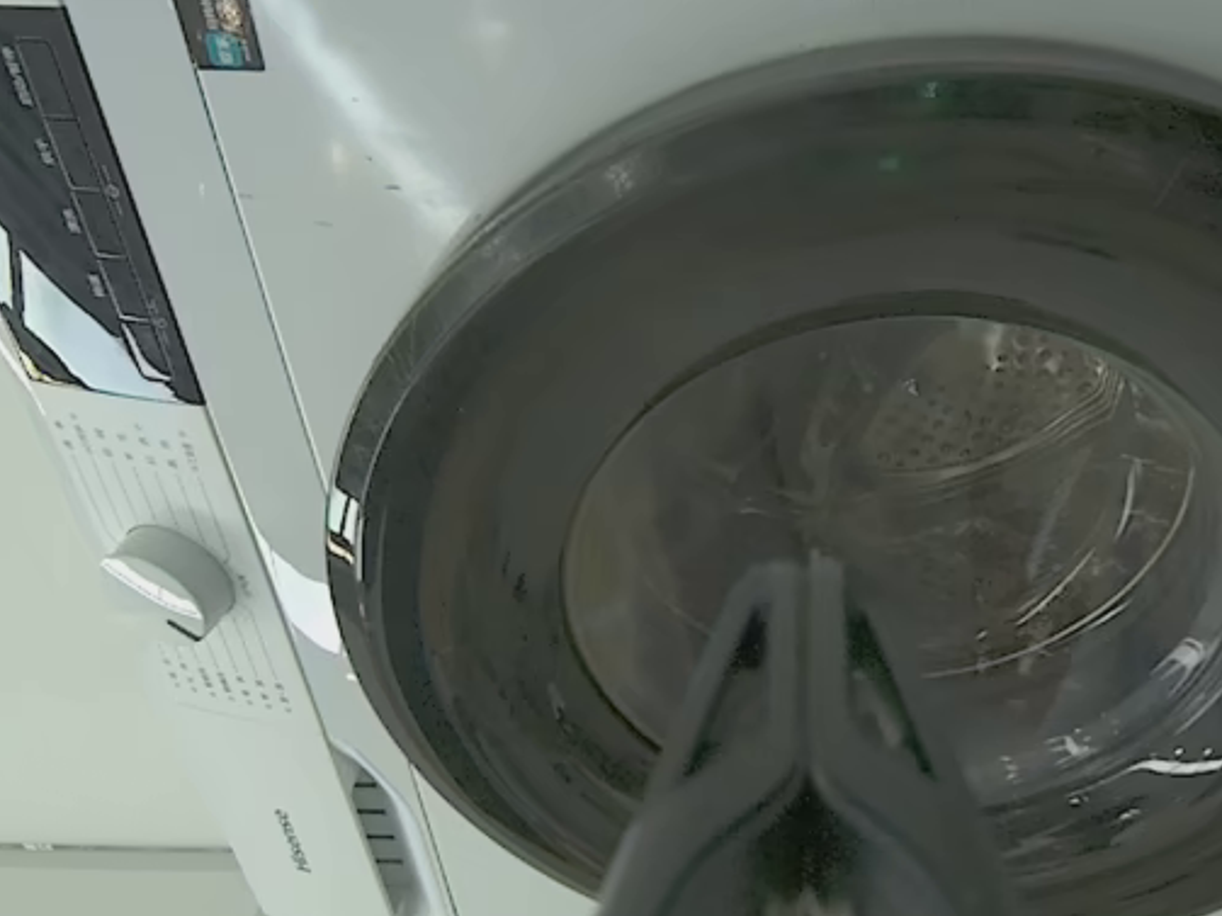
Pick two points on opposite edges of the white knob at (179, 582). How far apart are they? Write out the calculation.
Real size ≈ 5.3 cm
Edge pixels: (124, 537), (222, 618)
Size in pixels = sqrt((222 - 124)^2 + (618 - 537)^2) = 127 px
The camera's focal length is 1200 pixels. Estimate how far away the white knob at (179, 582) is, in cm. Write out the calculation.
Depth = focal length * real size / size in pixels = 1200 * 5.3 / 127 = 50.1 cm
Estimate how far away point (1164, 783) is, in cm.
58.8
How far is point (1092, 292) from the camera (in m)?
0.401
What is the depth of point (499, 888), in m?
0.668
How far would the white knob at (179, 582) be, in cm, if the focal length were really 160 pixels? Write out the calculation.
Depth = focal length * real size / size in pixels = 160 * 5.3 / 127 = 6.7 cm
